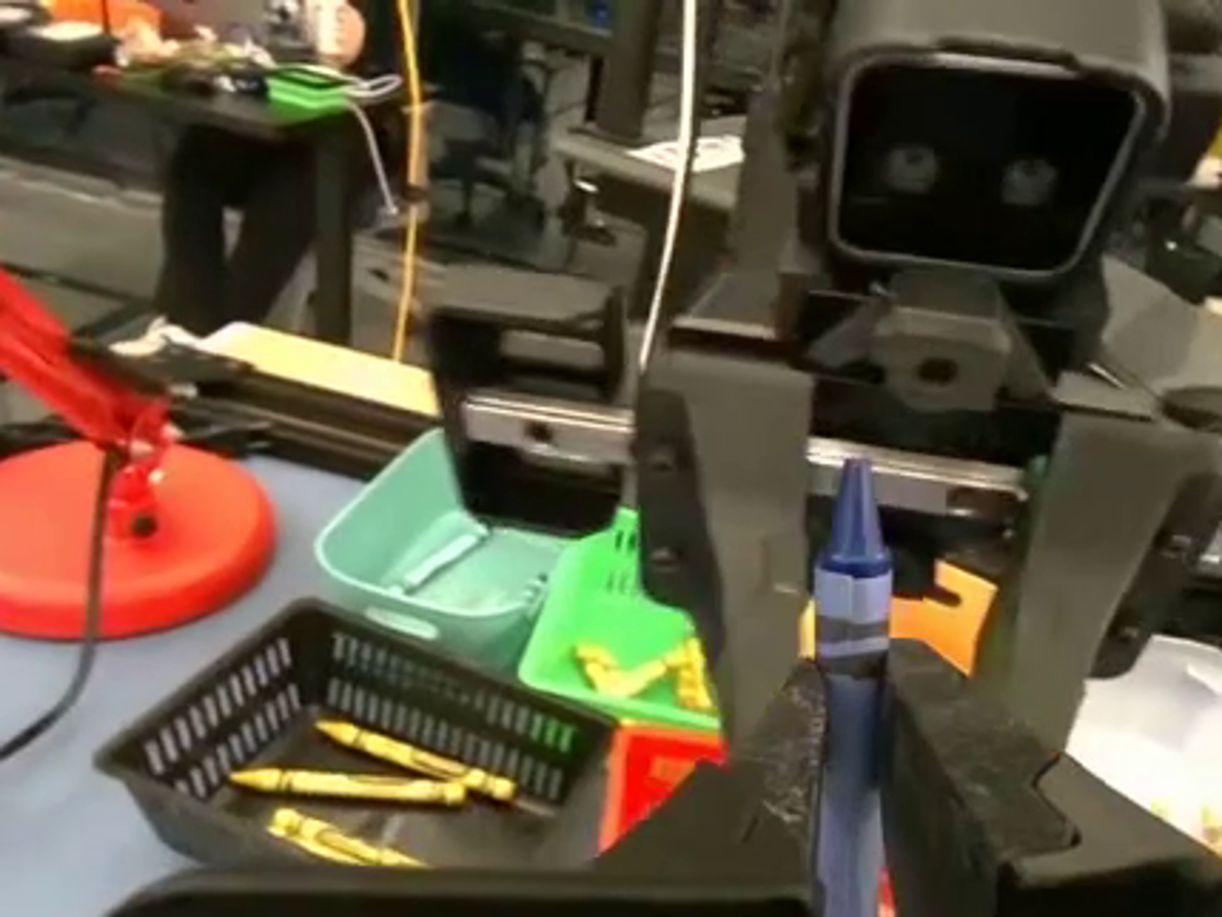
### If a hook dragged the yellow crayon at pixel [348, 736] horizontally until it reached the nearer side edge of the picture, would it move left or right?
left

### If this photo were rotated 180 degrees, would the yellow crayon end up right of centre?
yes

